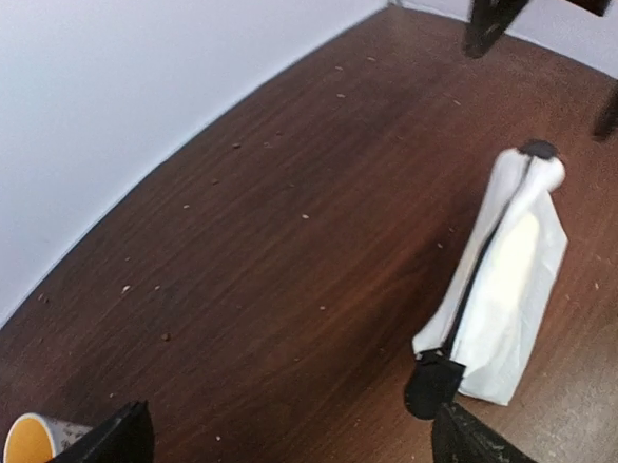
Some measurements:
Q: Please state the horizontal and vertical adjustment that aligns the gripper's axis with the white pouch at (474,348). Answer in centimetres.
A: The alignment correction needed for the white pouch at (474,348) in the end effector's frame is 10.3 centimetres right and 4.2 centimetres down.
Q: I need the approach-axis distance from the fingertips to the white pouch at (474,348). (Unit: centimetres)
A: 7.6 centimetres.
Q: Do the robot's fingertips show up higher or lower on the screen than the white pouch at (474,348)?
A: In the image, the robot's fingertips appear lower than the white pouch at (474,348).
